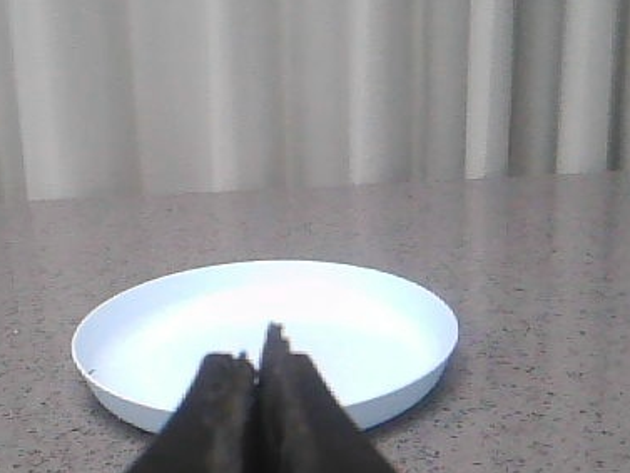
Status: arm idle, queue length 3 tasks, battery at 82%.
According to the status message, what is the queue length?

3 tasks

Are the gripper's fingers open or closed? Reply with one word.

Closed

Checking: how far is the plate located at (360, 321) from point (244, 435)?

35.4 centimeters

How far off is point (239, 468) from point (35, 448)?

27.4 centimeters

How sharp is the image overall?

Somewhat soft and grainy

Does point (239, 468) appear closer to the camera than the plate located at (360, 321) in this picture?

yes

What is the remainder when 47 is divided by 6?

The remainder is 5

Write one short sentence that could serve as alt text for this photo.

A shallow white dish sits on a speckled surface in front of a pale curtain, with dark gripper fingers in the foreground.

